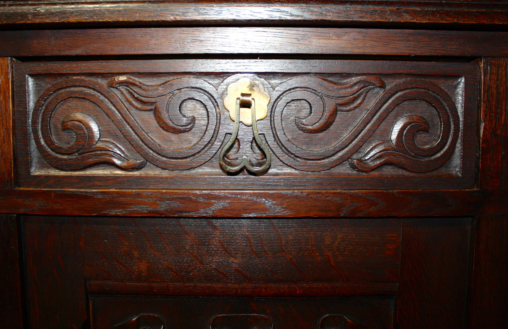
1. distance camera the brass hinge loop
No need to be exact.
273 mm.
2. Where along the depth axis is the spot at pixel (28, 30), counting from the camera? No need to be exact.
278 mm.
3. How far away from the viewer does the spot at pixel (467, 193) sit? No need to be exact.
280 mm.
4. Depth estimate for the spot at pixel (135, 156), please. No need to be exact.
289 mm.
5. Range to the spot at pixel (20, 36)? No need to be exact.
279 mm.
